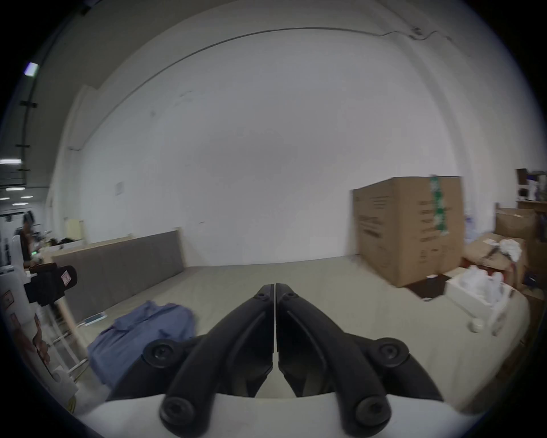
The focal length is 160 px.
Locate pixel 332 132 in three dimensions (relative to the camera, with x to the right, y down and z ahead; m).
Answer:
(0.478, -0.695, 1.122)

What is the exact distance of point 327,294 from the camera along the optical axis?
26.10 inches

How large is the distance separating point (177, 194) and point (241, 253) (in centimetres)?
82.5

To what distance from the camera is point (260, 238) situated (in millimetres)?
1265

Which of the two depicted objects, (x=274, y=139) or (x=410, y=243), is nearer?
(x=410, y=243)

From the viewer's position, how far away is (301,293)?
0.713 metres

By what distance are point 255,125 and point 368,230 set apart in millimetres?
1172

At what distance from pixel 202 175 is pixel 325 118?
3.778 ft

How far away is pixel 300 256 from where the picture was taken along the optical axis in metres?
1.228

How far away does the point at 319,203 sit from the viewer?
118.2 centimetres

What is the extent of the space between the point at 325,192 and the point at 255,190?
1.769 feet

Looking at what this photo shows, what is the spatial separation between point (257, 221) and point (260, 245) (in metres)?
0.194

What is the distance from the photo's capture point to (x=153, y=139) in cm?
136.2

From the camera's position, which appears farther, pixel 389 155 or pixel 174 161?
pixel 174 161

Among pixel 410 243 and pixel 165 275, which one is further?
pixel 165 275

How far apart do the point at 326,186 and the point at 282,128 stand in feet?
1.928

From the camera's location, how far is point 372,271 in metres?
0.790

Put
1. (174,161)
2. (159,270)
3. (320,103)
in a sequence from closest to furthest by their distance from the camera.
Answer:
(159,270) < (320,103) < (174,161)

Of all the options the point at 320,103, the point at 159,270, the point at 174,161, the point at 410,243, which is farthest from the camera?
the point at 174,161

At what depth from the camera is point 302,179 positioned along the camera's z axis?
46.78 inches

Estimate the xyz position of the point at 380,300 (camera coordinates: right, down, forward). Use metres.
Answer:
(0.437, 0.330, 0.513)

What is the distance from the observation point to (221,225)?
1.305m

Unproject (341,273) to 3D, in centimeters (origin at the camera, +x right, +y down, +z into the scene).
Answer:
(40.1, 31.7, 86.8)
